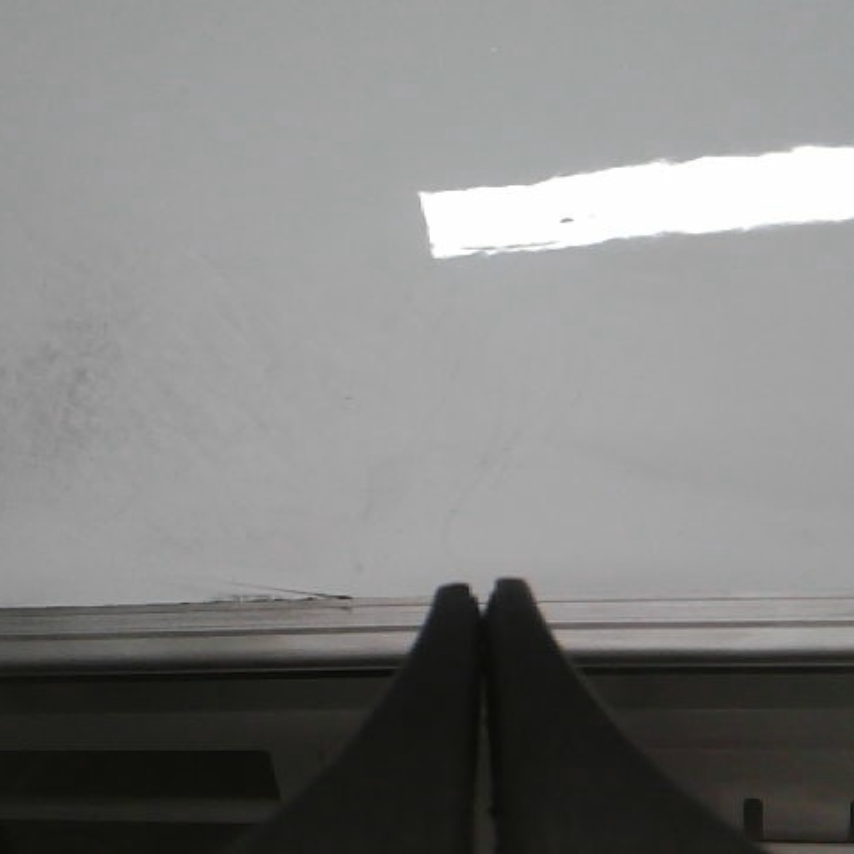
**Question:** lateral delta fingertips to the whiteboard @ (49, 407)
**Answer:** 158 millimetres to the left, roughly.

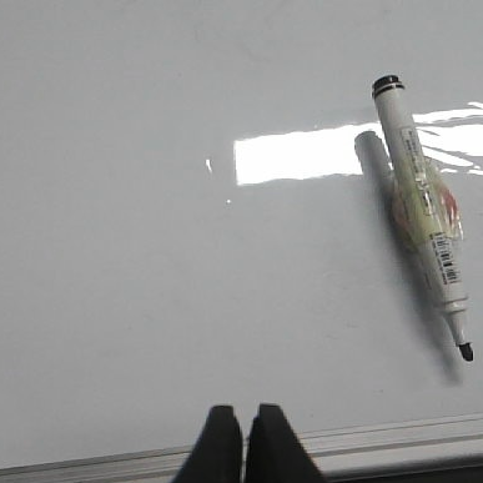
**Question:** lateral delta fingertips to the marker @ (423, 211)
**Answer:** 86 millimetres to the right, roughly.

